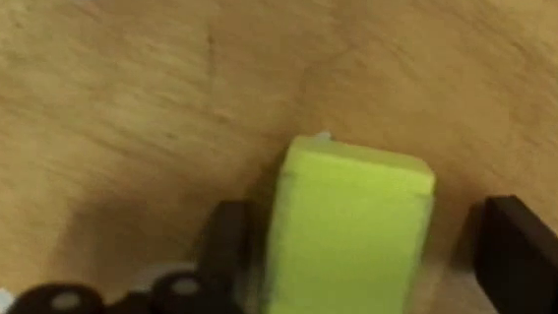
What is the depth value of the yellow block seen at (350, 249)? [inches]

6.1 in

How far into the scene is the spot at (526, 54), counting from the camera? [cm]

17.4 cm

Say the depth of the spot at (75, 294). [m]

0.115 m

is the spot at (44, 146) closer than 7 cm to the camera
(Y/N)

N

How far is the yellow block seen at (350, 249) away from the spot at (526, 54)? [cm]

6.4 cm

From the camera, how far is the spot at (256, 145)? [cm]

17.1 cm

